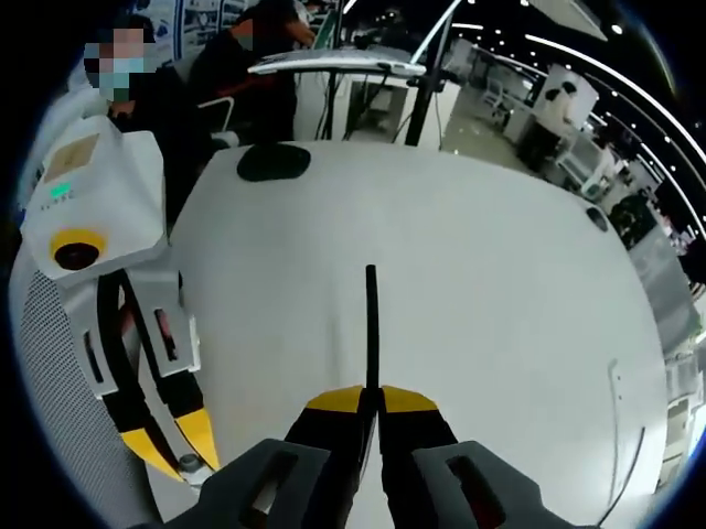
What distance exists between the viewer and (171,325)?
0.278 ft

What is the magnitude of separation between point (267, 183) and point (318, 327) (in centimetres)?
19.7

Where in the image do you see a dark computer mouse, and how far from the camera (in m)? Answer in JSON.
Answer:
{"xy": [271, 162], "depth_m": 0.251}

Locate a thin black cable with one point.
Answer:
(371, 320)

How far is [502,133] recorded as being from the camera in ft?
9.562

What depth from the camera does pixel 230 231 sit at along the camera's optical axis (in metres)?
0.213

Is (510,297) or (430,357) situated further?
(510,297)

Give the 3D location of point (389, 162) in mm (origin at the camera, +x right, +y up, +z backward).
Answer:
(40, 169, -322)

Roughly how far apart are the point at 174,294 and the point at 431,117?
180.1 cm

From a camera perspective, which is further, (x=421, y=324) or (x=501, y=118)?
(x=501, y=118)

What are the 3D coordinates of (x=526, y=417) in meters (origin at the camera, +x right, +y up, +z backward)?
(0.155, -0.135, -0.149)

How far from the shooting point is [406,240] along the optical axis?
0.239 m

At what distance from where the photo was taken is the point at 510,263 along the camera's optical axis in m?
0.248

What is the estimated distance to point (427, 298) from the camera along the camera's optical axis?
0.205 metres

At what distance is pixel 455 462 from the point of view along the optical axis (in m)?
0.042

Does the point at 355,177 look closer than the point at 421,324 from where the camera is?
No

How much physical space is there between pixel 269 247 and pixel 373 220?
11.2cm

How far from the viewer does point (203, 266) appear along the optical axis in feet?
0.617

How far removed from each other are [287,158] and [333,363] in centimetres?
24.3
